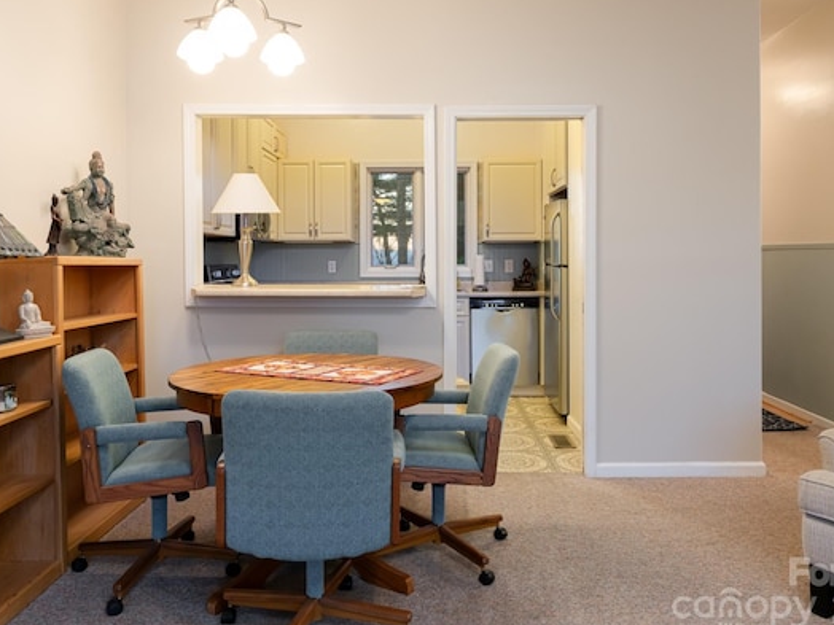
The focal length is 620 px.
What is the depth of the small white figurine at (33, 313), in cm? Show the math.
Edge pixels: (24, 290), (51, 333)
Physical span ≈ 18.6 cm
Span in pixels = sqrt((51 - 24)^2 + (333 - 290)^2) = 51 px
Distance from the camera = focal length * physical span / span in pixels = 620 * 18.6 / 51 = 226.1 cm
